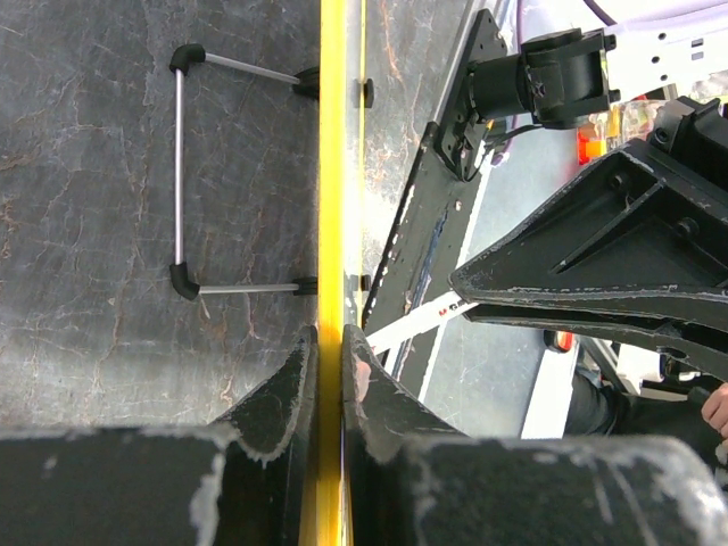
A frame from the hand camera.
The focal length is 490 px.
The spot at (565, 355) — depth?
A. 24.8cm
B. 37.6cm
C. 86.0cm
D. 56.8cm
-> C.
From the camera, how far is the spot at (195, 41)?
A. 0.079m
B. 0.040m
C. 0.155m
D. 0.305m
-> D.
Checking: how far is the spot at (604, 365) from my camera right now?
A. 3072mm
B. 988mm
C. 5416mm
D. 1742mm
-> B.
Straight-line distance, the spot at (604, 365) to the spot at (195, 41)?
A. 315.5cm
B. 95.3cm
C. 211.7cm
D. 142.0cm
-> B.
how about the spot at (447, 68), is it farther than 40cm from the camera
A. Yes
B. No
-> A.
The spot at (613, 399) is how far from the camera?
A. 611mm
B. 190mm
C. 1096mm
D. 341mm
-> C.
